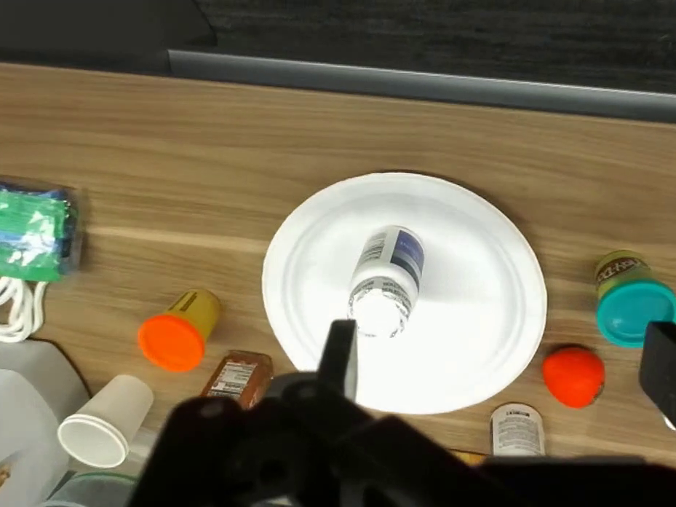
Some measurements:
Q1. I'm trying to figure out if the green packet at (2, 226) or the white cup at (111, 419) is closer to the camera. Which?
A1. the green packet

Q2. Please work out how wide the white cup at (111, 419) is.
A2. 5.5 cm

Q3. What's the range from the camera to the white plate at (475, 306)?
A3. 42.1 cm

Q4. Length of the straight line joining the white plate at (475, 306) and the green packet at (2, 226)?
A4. 36.4 cm

